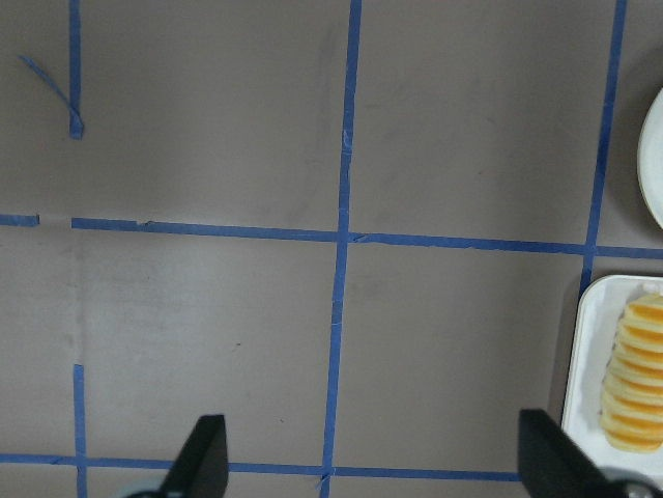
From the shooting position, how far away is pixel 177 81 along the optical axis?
1.405 ft

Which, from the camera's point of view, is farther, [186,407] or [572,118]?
[186,407]

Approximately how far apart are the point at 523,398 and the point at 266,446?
0.865 feet

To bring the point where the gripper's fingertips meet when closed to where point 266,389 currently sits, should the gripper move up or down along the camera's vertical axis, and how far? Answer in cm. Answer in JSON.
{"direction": "down", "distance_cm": 8.1}

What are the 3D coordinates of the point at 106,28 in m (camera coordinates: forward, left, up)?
(0.420, 0.199, 0.193)

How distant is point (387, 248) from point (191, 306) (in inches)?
7.71

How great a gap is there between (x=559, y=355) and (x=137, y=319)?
41.6 centimetres

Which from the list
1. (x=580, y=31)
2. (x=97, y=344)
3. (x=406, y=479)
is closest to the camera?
(x=580, y=31)

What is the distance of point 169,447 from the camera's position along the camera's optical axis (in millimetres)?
483

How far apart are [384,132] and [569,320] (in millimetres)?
258

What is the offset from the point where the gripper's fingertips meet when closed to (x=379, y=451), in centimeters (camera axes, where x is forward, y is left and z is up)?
(33.0, -3.5, -14.9)

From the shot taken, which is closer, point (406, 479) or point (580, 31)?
point (580, 31)

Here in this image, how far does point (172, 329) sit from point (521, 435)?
1.264 feet

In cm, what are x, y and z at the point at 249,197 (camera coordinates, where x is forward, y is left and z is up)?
(44.6, 7.8, 4.8)

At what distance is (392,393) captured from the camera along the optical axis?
0.48 metres

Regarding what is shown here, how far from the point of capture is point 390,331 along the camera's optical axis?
1.545 feet

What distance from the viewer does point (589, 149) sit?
44.9 cm

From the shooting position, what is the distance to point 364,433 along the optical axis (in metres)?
0.49

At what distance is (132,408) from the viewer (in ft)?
1.56

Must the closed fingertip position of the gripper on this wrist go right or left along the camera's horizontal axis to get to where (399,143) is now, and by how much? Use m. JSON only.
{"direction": "right", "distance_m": 0.049}

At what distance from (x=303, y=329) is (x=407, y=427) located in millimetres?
148

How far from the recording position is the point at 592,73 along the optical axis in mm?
438

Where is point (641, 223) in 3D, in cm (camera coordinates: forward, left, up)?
(46.2, -29.6, 2.4)

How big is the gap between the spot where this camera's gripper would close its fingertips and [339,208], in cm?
30.6

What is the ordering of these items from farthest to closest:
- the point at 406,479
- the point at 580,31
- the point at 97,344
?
the point at 406,479 → the point at 97,344 → the point at 580,31

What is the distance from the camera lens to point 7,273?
17.71 inches
